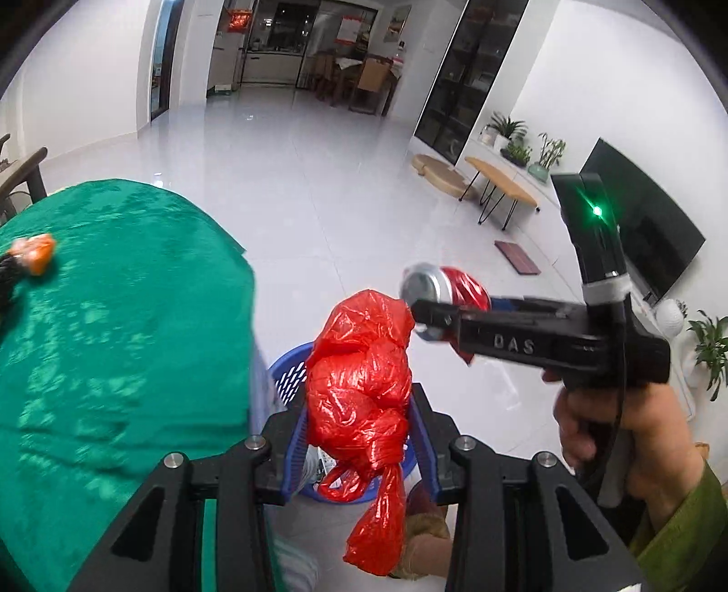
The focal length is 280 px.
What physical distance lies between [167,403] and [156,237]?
164 millimetres

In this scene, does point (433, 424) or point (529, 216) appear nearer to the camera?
point (433, 424)

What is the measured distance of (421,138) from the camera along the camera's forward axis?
7.526ft

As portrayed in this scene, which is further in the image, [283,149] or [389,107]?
[389,107]

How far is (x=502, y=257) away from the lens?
1342mm

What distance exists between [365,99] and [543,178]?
110.37 inches

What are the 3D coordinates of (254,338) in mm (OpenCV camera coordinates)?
(-67, 14, 171)

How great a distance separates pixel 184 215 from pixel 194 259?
73mm

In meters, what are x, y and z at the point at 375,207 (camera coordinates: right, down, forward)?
(0.077, -0.513, 1.259)

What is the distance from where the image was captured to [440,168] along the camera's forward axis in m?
1.867

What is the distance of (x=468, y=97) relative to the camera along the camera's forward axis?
1.663m

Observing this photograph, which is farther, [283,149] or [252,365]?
[283,149]

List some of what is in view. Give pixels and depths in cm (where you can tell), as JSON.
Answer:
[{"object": "green-clothed tabletop", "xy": [114, 319]}, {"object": "flat television", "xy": [646, 228]}, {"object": "knotted red plastic bag", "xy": [364, 392], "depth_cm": 10.2}, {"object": "low wooden coffee table", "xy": [501, 182], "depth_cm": 135.9}, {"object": "glossy white tile floor", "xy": [319, 173], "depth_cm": 136.6}]

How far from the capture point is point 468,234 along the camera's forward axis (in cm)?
137.5

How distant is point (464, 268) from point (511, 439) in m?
0.742

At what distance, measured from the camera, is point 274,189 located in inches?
45.17

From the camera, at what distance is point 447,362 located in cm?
77.2

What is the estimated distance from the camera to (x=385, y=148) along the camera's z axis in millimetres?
2019
